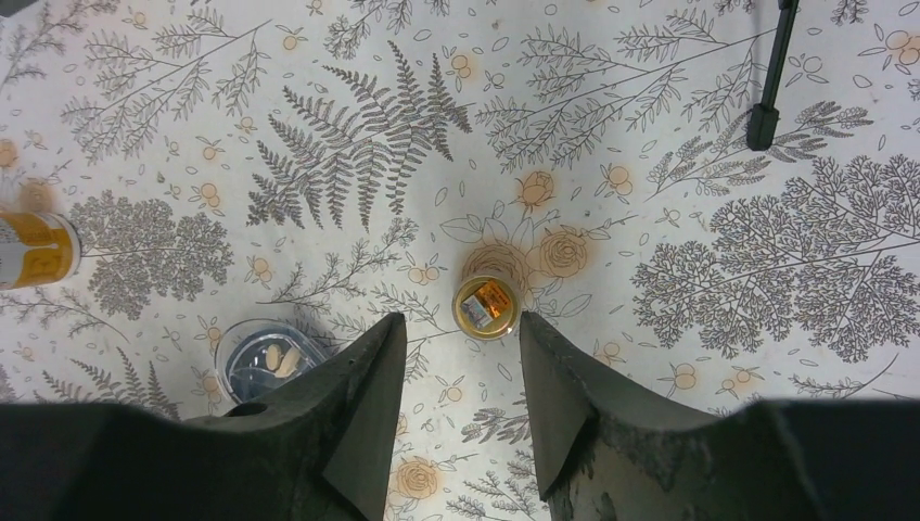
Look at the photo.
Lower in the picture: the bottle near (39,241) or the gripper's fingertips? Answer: In the picture, the gripper's fingertips appear lower than the bottle near (39,241).
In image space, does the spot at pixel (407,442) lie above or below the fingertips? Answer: In the photo, the spot at pixel (407,442) is below the fingertips.
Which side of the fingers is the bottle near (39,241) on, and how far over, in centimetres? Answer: Maybe 27.7 cm to the left.
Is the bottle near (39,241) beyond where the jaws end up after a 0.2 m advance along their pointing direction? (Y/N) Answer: N
